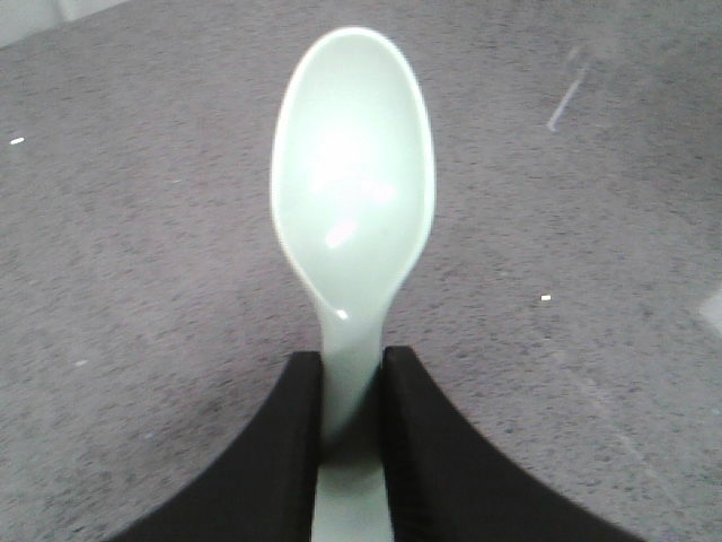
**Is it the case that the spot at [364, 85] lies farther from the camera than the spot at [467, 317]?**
No.

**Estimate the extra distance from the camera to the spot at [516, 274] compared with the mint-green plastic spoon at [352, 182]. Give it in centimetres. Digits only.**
29.1

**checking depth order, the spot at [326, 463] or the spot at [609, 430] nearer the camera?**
spot at [326, 463]

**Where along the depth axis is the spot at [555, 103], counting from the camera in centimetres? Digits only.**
51.2

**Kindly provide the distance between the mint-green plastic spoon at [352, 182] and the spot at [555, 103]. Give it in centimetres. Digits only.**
43.9

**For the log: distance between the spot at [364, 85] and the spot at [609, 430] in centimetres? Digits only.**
34.2

